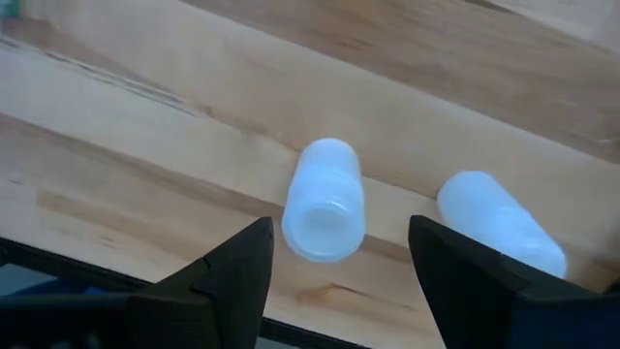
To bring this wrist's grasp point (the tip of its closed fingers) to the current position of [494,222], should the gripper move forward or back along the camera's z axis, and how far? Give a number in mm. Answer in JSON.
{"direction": "forward", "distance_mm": 19}

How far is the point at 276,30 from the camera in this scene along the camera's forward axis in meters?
0.146

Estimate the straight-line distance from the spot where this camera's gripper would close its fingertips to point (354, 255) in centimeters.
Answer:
9.5

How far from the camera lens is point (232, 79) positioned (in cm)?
15.6

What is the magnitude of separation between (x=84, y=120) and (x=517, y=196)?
0.244 meters

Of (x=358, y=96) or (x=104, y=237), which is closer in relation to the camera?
(x=358, y=96)

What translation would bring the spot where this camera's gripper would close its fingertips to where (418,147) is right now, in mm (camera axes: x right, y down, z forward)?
(43, -33, 56)

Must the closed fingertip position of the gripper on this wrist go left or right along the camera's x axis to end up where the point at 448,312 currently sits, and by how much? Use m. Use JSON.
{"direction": "right", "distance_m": 0.024}

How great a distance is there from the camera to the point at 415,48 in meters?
0.145

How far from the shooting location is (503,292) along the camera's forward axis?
0.198ft

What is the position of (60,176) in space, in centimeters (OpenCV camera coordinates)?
(-15.5, 0.1, 18.8)

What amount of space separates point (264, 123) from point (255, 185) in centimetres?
3.8

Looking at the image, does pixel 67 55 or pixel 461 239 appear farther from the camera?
pixel 67 55

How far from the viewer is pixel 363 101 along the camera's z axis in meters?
0.157

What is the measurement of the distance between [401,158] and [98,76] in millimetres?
164

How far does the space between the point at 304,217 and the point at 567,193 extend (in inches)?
6.00

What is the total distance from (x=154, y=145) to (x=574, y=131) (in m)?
0.222

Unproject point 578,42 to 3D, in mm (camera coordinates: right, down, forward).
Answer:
(118, -60, 139)

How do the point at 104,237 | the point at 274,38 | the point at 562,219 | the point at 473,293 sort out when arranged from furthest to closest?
1. the point at 104,237
2. the point at 562,219
3. the point at 274,38
4. the point at 473,293

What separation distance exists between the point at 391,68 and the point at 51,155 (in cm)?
19.8

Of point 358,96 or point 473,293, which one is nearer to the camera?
point 473,293

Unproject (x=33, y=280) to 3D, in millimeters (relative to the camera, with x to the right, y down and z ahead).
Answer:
(-199, 74, 219)

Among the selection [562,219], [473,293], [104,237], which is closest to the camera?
[473,293]

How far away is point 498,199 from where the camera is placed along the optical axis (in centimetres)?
14.1

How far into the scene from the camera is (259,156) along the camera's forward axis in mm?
173

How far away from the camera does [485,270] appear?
2.62 inches

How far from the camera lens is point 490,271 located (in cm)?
6.6
